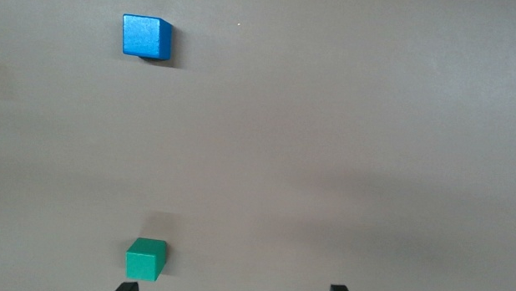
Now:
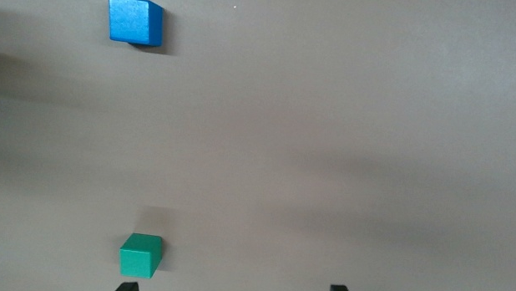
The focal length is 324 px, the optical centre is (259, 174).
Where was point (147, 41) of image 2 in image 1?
[157, 55]
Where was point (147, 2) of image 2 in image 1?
[158, 20]
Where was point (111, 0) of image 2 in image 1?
[125, 18]
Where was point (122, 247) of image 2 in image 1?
[128, 250]
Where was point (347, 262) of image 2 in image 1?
[346, 266]
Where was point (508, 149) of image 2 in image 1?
[497, 157]
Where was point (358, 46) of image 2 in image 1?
[354, 60]
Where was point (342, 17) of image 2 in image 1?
[339, 34]
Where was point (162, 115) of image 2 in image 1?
[169, 124]
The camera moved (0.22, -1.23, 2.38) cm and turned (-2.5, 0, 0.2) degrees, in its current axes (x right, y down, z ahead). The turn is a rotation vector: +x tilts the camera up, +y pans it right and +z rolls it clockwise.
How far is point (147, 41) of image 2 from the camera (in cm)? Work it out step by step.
In image 1: (157, 55)
Lens distortion: small
Without the rotation = (157, 55) rotated by (2.5, 0, -0.2) degrees = (155, 39)
Disparity in x = 155 - 147 = 8 px, too small to triangulate
Depth: about 39.4 cm
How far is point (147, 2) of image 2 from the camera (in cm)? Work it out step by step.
In image 1: (158, 20)
Lens distortion: small
Without the rotation = (158, 20) rotated by (2.5, 0, -0.2) degrees = (155, 3)
Disparity in x = 155 - 147 = 8 px, too small to triangulate
Depth: about 38.0 cm
